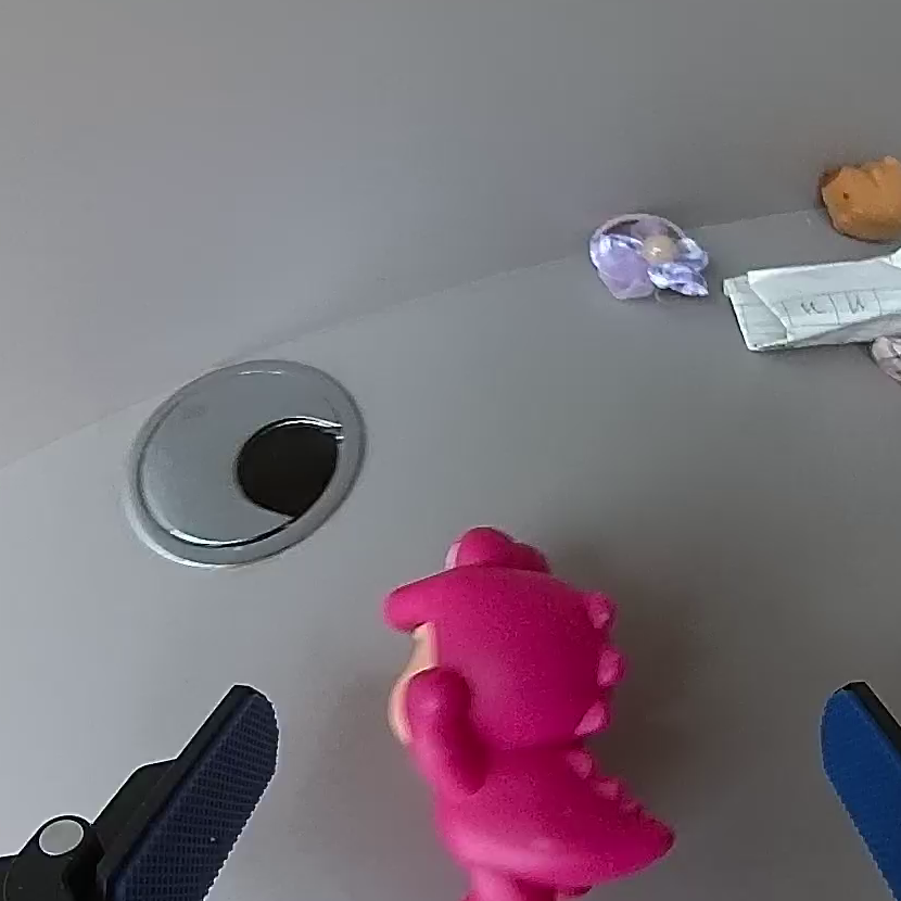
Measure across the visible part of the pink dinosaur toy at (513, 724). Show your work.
Actual size ≈ 3.1 cm
Endpoints: (407, 752), (612, 699)
Size in the image = sqrt((612 - 407)^2 + (752 - 699)^2) = 212 px
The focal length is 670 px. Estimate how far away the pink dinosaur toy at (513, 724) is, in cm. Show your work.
Distance = focal length * actual size / size in the image = 670 * 3.1 / 212 = 9.8 cm
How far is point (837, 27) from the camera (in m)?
0.155
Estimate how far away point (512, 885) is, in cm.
9.0
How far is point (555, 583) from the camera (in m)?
0.102
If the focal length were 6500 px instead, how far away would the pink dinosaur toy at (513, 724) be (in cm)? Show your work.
Distance = focal length * actual size / size in the image = 6500 * 3.1 / 212 = 95.0 cm
